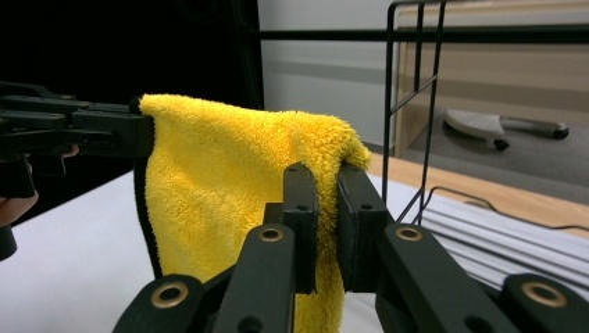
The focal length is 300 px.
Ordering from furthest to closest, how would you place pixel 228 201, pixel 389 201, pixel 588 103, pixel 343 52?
1. pixel 343 52
2. pixel 588 103
3. pixel 389 201
4. pixel 228 201

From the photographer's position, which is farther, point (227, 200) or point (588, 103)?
point (588, 103)

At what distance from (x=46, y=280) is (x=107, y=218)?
0.115m

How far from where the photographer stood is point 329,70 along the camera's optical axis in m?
1.600

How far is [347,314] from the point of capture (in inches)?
11.50

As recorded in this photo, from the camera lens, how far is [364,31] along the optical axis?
3.804 feet

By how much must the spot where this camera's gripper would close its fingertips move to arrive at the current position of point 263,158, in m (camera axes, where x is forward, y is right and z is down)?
(0.022, -0.022, -0.010)

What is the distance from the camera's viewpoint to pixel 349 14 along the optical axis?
1.422 m

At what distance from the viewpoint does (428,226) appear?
376mm

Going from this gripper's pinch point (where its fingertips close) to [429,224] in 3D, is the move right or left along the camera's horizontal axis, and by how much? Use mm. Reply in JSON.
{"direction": "right", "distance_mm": 162}

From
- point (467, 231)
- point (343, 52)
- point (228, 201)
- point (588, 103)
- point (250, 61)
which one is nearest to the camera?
point (228, 201)

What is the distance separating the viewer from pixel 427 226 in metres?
0.376

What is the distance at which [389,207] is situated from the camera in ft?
1.357

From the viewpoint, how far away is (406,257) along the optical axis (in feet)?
0.199

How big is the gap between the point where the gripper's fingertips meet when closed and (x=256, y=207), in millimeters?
47

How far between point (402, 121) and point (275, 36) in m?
0.777

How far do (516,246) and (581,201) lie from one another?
1284 millimetres

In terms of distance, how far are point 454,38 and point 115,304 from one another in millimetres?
1070

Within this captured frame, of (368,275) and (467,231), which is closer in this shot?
(368,275)

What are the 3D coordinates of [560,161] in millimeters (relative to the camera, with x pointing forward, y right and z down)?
(1469, 1307, -22)

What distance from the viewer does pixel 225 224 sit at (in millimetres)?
161

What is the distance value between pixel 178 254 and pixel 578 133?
221.3 cm

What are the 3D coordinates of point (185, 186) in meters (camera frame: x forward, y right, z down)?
(0.174, -0.063, 0.012)

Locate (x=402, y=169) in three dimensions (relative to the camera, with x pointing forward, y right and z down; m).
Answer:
(0.523, 0.188, 0.007)

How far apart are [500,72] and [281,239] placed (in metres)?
1.450

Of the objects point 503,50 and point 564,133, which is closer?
point 503,50

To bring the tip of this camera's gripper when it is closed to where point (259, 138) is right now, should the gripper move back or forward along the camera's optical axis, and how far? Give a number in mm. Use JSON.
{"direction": "forward", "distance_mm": 23}
